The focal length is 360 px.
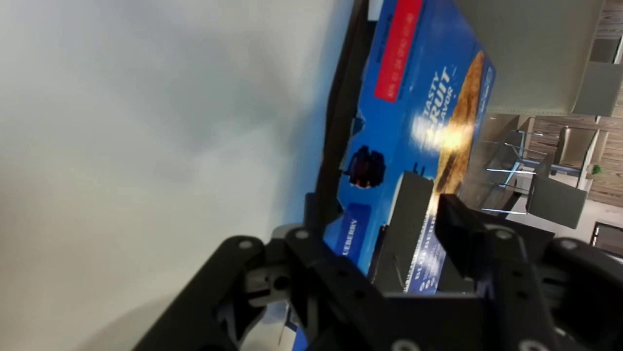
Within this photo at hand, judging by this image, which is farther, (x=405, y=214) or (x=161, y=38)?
(x=405, y=214)

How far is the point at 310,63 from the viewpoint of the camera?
17.8cm

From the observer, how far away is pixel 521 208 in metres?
3.489

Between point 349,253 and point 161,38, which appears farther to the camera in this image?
point 349,253

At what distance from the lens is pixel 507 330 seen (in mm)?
73

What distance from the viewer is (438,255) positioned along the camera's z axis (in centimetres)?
26.4

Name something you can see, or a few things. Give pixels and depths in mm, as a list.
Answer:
- box (389, 126): 167 mm

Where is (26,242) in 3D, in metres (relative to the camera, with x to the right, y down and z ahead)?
(-0.085, 0.019, 0.106)

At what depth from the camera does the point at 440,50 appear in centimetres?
18.7

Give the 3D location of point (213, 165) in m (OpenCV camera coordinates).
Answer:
(-0.042, -0.005, 0.149)

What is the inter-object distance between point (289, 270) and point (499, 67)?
1.327 feet

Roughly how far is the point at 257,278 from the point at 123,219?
0.054 meters

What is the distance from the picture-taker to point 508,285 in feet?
0.293

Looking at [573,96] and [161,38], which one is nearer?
[161,38]

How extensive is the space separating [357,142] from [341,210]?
32mm

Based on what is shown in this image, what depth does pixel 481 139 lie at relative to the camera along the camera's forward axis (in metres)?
2.737

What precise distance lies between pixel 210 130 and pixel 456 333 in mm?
111

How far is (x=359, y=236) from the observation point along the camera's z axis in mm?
171
